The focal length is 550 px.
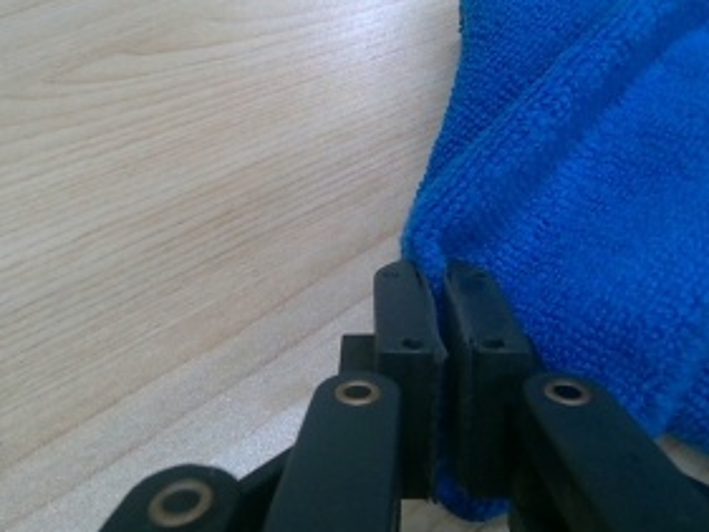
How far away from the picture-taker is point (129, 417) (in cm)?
11.6

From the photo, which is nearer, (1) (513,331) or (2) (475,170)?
(1) (513,331)

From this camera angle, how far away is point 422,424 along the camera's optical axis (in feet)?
0.256

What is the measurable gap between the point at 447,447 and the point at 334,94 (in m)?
0.114

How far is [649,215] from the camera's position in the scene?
0.110m

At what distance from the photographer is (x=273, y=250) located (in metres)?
0.136

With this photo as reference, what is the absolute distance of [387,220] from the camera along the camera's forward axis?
140mm

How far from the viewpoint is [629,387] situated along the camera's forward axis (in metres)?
0.091

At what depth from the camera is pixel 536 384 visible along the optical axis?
7.0cm

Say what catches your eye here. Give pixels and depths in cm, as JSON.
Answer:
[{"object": "cloth", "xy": [695, 200], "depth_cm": 12.0}]

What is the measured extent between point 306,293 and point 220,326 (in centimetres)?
2.1

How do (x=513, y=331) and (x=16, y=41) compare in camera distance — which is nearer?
(x=513, y=331)

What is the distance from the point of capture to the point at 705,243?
98mm

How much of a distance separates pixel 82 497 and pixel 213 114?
4.09 inches

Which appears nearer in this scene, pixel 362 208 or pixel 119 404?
pixel 119 404

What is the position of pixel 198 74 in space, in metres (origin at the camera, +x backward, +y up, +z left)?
(-0.168, 0.058, 0.047)

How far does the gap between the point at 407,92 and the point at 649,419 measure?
11.3 cm

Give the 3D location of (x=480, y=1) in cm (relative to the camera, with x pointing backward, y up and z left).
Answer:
(-14.6, 7.1, -3.4)
